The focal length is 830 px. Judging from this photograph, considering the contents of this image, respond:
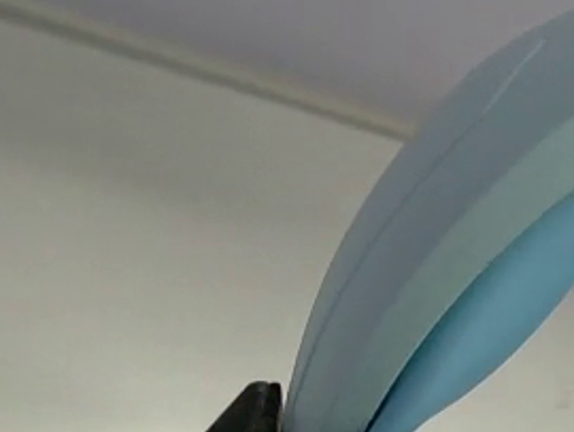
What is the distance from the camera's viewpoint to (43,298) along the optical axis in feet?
1.579

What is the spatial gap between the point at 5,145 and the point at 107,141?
6.3 cm

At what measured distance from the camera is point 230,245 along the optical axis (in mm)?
546

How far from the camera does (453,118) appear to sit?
0.355 ft

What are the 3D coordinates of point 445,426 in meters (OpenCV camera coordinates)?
(0.105, 0.140, 0.537)

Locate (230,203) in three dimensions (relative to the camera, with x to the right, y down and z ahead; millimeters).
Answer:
(-37, -7, 563)

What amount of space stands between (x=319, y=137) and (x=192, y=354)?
0.204 metres

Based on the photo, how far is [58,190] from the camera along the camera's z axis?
52.0cm

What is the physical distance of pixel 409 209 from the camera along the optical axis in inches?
4.04

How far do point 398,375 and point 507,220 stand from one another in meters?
0.023

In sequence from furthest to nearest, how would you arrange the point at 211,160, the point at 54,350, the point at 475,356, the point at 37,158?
the point at 211,160 > the point at 37,158 > the point at 54,350 > the point at 475,356

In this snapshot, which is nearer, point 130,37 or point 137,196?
point 137,196

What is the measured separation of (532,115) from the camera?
96 millimetres

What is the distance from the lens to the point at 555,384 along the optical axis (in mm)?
590

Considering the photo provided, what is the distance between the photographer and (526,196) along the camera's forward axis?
0.307ft

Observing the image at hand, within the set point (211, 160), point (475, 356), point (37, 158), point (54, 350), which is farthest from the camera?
point (211, 160)

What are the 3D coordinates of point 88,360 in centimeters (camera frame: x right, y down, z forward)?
(-11.2, 8.2, 47.2)

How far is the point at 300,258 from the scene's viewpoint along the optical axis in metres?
0.561

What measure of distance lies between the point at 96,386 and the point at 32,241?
3.72 inches

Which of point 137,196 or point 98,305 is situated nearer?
point 98,305

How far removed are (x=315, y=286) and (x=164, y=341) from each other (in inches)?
4.44

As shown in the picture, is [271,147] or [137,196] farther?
[271,147]

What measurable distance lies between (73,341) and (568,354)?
0.361m
